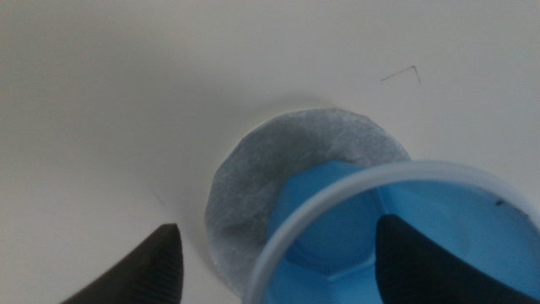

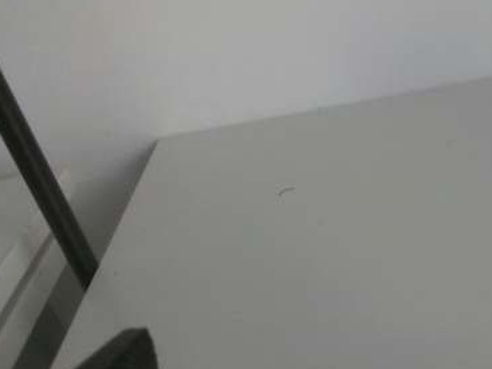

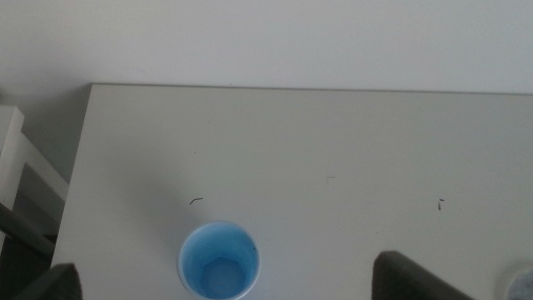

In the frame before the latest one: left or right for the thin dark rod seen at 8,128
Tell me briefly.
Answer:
Left, judging by the image.
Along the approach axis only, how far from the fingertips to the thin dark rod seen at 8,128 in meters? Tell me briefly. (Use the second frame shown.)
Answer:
0.303 metres or so.
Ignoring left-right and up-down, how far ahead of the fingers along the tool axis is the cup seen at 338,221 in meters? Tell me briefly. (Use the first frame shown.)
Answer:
0.035 metres.
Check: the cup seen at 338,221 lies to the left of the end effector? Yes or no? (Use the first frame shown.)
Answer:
No
